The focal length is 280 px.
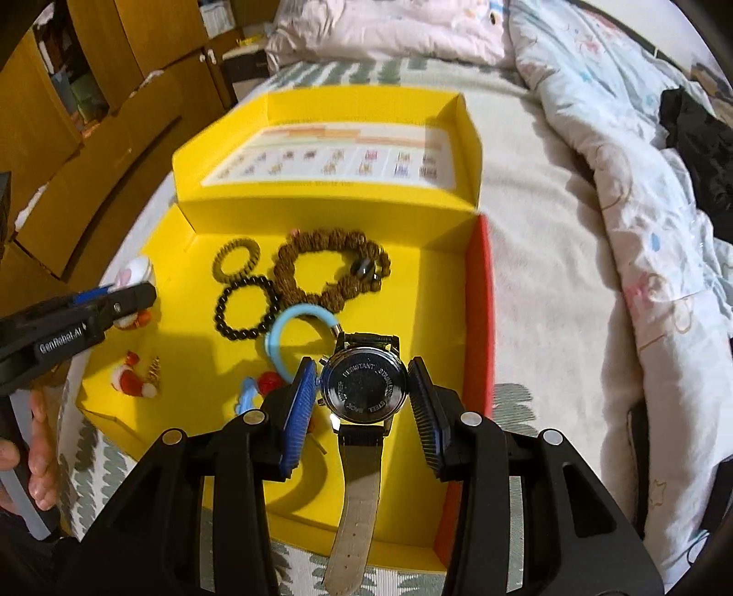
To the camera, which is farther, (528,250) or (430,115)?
(430,115)

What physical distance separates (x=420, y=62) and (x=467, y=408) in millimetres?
721

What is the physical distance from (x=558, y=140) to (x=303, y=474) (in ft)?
1.889

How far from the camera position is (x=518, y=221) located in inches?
10.49

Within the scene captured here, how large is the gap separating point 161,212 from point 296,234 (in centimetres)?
25.0

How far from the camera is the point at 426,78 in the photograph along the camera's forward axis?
17.72 inches

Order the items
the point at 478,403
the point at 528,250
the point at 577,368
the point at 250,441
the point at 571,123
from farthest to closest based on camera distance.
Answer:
the point at 571,123, the point at 528,250, the point at 577,368, the point at 478,403, the point at 250,441

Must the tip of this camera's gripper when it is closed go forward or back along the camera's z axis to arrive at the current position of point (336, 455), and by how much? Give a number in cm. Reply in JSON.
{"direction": "forward", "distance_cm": 4.2}

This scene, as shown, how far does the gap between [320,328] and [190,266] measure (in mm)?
183

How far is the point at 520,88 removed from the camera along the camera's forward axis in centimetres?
42.1

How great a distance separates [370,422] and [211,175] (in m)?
0.329

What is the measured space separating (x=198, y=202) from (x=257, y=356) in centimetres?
18.6

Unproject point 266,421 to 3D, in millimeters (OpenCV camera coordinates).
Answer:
(-28, 38, 75)

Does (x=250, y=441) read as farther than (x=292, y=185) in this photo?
No

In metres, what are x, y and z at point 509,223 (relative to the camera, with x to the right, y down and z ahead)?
(0.157, -0.075, 0.265)

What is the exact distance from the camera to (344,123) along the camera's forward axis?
14.15 inches

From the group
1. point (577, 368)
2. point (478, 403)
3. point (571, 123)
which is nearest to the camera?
point (478, 403)

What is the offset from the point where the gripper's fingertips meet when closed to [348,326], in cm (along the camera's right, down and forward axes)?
(-1.2, -1.1, 9.4)

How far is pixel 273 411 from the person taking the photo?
0.083 meters

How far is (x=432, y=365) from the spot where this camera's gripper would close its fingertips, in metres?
0.090

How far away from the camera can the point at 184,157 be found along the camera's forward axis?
0.256m

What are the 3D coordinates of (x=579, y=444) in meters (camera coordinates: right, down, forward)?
(0.184, 0.126, 0.160)

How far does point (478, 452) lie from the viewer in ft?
0.202

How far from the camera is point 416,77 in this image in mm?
454

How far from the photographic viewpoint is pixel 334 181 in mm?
249

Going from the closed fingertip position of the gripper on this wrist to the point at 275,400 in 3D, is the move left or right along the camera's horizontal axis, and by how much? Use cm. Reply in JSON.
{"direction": "left", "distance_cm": 3.1}

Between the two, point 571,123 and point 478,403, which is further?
point 571,123
